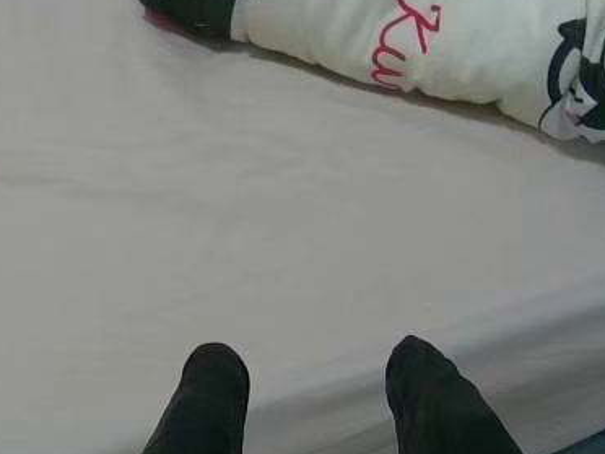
At what distance from the camera does pixel 355,448 appear?
About 375 mm

Which is more close to camera, pixel 90,2 or pixel 246,114?
Pixel 246,114

Please compare pixel 298,331 and pixel 60,10 and say which is nearer to the camera.
Pixel 298,331

What depth does the camera see pixel 121,67 at?
About 470 mm

How far back from the lens is pixel 540,350?
About 374 mm

